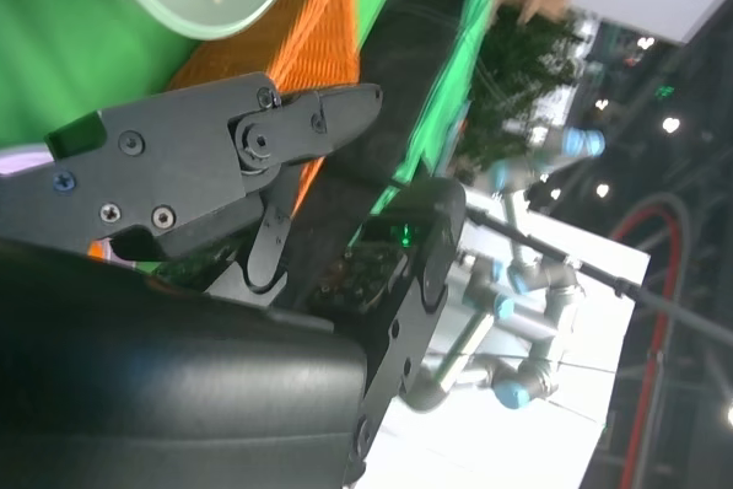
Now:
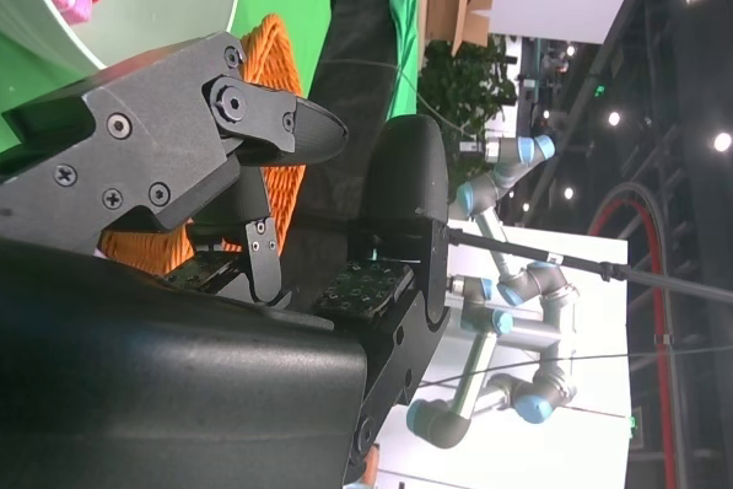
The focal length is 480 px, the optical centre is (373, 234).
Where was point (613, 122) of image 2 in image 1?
[669, 128]
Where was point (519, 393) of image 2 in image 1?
[502, 377]
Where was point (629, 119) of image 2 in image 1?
[686, 129]
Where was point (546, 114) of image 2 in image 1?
[604, 104]
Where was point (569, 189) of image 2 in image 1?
[604, 187]
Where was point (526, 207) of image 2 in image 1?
[555, 193]
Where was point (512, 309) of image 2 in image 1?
[516, 295]
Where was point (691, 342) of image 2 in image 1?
[684, 364]
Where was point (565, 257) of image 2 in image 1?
[584, 264]
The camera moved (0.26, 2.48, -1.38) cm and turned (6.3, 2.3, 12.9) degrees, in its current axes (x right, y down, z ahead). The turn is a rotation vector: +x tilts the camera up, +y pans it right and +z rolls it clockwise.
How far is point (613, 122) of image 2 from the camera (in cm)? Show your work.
In image 1: (669, 128)
Lens distortion: small
Without the rotation = (669, 128) rotated by (-6.3, -2.3, -12.9) degrees = (613, 126)
Shift in y = 126 − 122 = 4 px, too small to triangulate
Depth by eye ≈ 545.7 cm
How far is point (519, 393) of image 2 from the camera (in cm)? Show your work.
In image 1: (502, 377)
Lens distortion: small
Without the rotation = (502, 377) rotated by (-6.3, -2.3, -12.9) degrees = (521, 402)
Shift in y = 402 − 393 = 9 px, too small to triangulate
Depth by eye ≈ 168.7 cm
